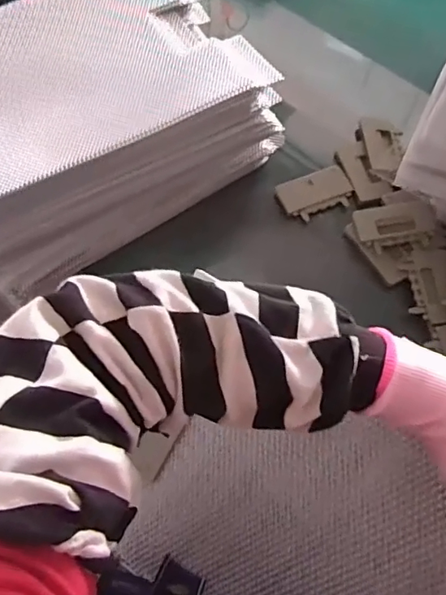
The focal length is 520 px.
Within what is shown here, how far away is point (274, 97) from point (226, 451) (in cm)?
35.6

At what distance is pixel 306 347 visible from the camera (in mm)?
280

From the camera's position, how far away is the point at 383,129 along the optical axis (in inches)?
26.28

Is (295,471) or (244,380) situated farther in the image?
(295,471)

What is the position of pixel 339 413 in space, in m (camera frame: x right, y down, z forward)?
(0.063, 0.063, 0.285)

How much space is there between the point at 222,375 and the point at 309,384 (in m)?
0.05

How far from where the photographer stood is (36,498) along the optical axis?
20.4cm

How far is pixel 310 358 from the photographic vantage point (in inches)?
10.97

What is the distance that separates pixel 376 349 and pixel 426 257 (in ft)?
1.08

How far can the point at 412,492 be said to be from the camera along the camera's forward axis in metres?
0.36

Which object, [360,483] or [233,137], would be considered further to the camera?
[233,137]

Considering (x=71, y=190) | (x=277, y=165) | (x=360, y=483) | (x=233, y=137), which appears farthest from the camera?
(x=277, y=165)

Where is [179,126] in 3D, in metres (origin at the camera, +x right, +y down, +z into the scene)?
(-0.041, -0.162, 0.490)

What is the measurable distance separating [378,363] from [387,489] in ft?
0.46

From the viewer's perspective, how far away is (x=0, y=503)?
19.8 centimetres

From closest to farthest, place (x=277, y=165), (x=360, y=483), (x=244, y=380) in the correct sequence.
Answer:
(x=244, y=380)
(x=360, y=483)
(x=277, y=165)

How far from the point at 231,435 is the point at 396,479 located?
125 millimetres

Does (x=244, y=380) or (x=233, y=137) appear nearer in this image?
(x=244, y=380)

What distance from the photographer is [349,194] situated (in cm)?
62.8

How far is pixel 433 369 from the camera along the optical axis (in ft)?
0.94

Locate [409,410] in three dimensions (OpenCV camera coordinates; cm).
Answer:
(10.2, 6.2, 28.8)

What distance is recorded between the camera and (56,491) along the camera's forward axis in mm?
207

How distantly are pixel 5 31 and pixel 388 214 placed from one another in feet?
1.58
